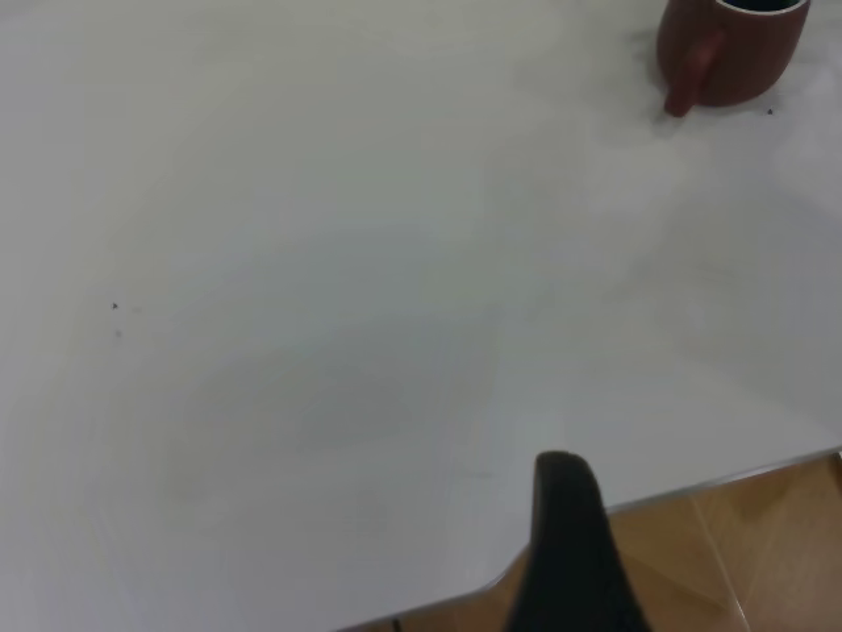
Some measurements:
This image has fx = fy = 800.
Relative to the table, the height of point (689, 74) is 6.3 centimeters.
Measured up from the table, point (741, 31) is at 8.6 centimeters.
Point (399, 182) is 0.0 centimeters above the table.
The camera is 47.5 centimeters above the table.
